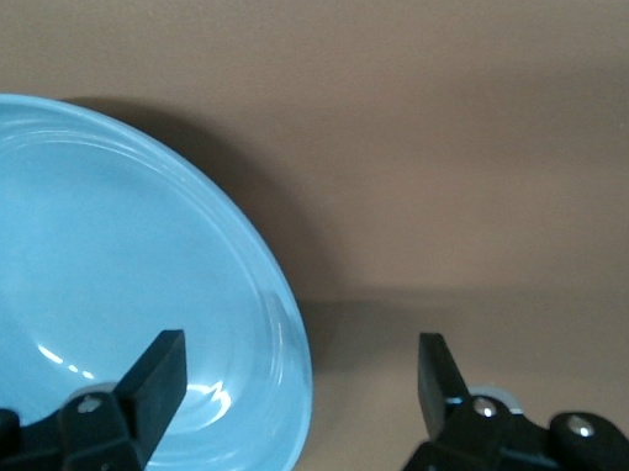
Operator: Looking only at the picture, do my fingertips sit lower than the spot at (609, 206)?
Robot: Yes.
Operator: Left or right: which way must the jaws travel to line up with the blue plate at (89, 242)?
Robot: Easy: left.
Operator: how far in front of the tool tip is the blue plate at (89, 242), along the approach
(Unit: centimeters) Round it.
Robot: Looks like 3 centimeters.
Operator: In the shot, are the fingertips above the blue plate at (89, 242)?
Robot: No.
